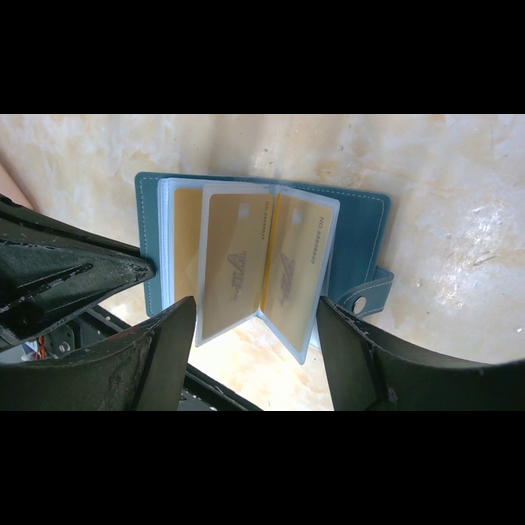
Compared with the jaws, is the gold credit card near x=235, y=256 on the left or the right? left
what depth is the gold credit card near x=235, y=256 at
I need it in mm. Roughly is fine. about 155 mm
